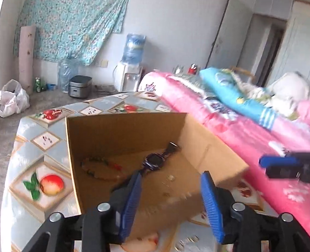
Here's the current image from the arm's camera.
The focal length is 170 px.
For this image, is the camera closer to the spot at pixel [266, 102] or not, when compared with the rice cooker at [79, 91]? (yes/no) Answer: yes
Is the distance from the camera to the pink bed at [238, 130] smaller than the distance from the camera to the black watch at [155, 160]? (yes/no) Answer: no
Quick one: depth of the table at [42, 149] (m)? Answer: Roughly 0.346 meters from the viewpoint.
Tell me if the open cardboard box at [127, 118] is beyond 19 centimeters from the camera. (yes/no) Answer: yes
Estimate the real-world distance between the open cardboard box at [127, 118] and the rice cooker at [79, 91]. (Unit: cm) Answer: 152.1 centimeters or so.
